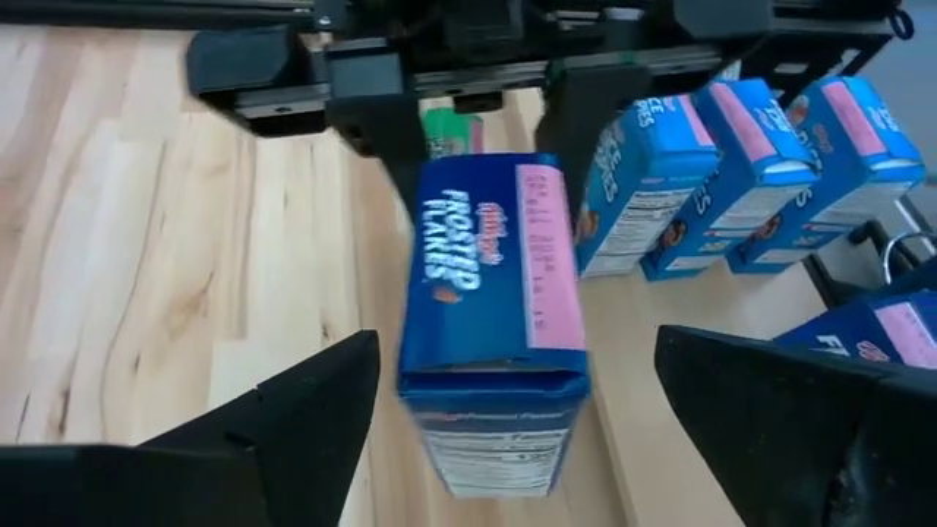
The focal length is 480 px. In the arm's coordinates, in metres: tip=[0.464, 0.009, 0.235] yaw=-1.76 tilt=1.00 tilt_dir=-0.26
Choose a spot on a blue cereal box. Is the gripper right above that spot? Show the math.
Blue cereal box: pixel (492, 368)
Spot straight below the gripper: (516, 350)
Gap right in the image: about -0.008 m
Gap up in the image: about -0.008 m
Image right, in the arm's axes = (cos(yaw), sin(yaw)) = (cos(-1.76), sin(-1.76)) = (-0.188, -0.982)
Image up, in the arm's axes = (-sin(yaw), cos(yaw)) = (0.982, -0.188)
Move = gap right * image right + gap up * image up = -0.008 * (-0.188, -0.982) + (-0.008) * (0.982, -0.188) = (-0.006, 0.009) m
Target = tip + move = (0.464, 0.009) + (-0.006, 0.009) = (0.458, 0.018) m
Distance to move = sqrt((-0.006)^2 + 0.009^2) = 0.011 m
Lined up (within 0.02 m)? 0.011 < 0.02, so yes
